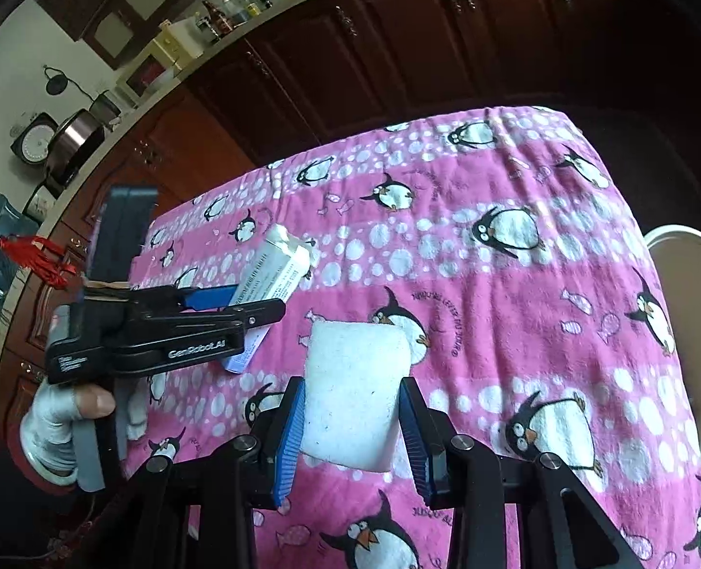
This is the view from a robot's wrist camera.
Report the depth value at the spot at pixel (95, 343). approx. 11.0 cm
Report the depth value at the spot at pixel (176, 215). approx. 52.1 cm
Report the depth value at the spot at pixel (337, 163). approx. 34.1 cm
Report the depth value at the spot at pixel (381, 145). approx. 32.5 cm
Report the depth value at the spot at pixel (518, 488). approx. 5.7 cm
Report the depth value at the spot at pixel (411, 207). approx. 25.2 cm
